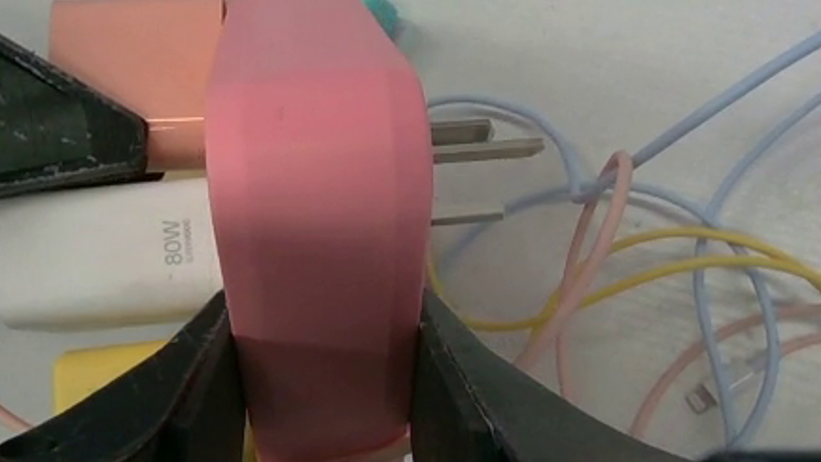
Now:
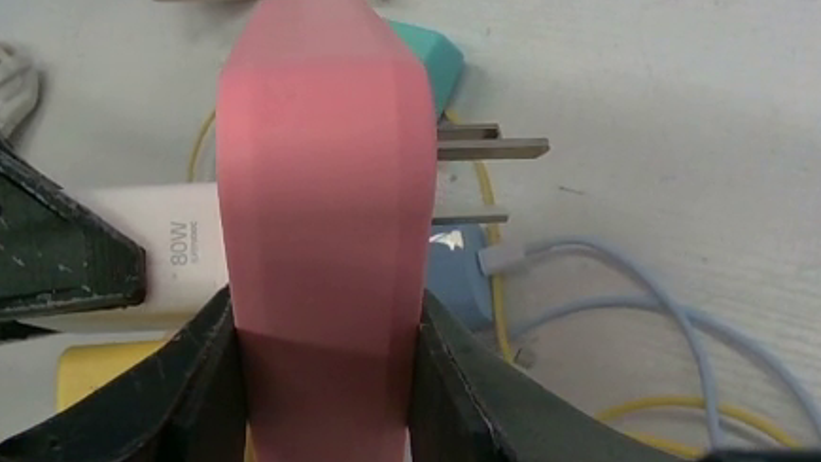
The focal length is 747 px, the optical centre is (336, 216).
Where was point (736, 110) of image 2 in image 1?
[670, 77]
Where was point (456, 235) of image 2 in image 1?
hidden
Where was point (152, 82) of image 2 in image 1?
hidden
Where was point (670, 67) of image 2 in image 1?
[607, 31]
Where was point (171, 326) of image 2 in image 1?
moved
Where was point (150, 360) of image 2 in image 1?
on the gripper
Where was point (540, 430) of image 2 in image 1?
on the gripper
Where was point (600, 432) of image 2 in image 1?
on the gripper
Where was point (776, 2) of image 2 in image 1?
out of view
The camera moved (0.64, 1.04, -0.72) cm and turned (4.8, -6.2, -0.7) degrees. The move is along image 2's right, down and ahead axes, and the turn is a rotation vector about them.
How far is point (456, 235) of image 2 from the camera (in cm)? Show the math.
Same point in image 1: hidden, so can't triangulate
Estimated depth ~ 26.2 cm
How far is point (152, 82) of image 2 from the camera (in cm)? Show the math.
Same point in image 1: hidden, so can't triangulate
Estimated depth ~ 41.4 cm
